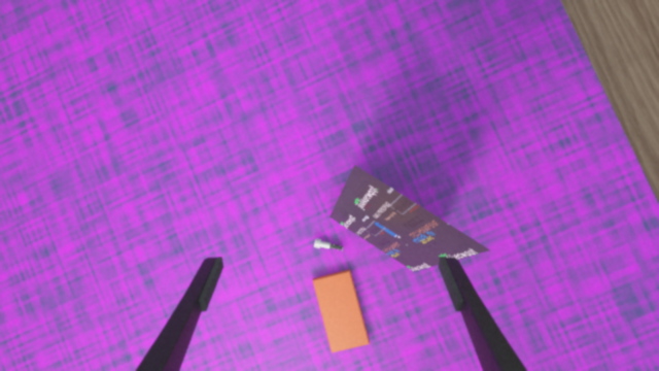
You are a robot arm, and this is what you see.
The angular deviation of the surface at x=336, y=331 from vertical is 90°.
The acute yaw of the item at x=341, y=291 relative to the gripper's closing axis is 75°.
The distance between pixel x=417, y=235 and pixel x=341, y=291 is 8 cm.
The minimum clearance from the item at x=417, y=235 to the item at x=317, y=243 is 1 cm.
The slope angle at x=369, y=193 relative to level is 69°.
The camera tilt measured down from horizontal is 85°.
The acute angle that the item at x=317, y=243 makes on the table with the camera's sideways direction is 11°.
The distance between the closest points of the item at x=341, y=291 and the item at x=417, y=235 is 2 cm.
